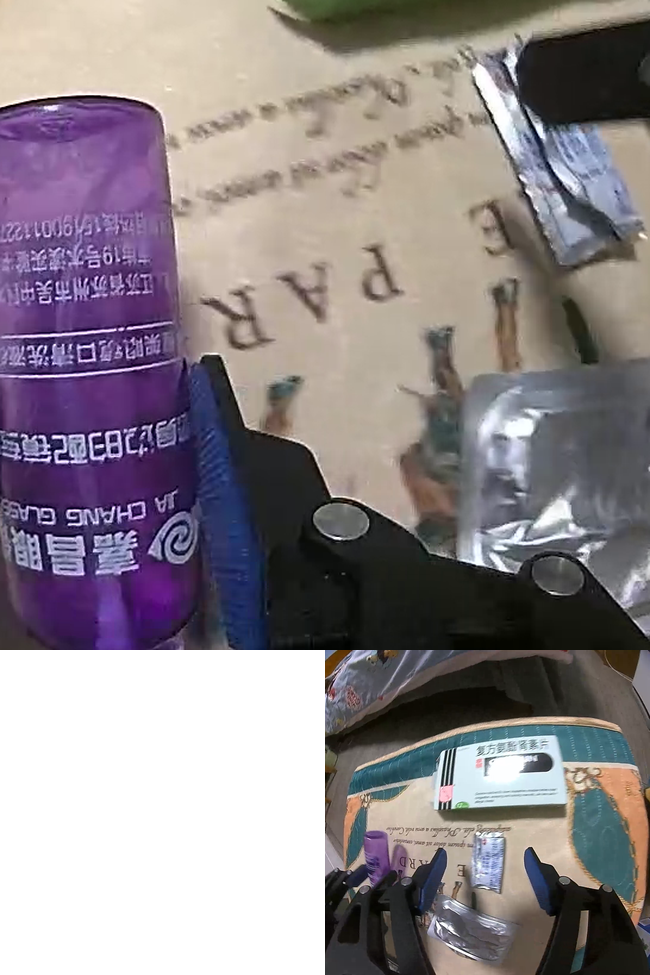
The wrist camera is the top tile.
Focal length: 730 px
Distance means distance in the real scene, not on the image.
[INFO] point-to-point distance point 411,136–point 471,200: 2.1 cm
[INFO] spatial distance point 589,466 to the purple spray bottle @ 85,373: 11.9 cm
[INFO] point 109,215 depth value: 9.8 cm
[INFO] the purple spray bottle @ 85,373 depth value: 9.5 cm
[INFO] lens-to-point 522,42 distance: 19.5 cm
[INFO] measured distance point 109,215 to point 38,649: 8.6 cm
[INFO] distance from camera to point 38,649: 12.4 cm
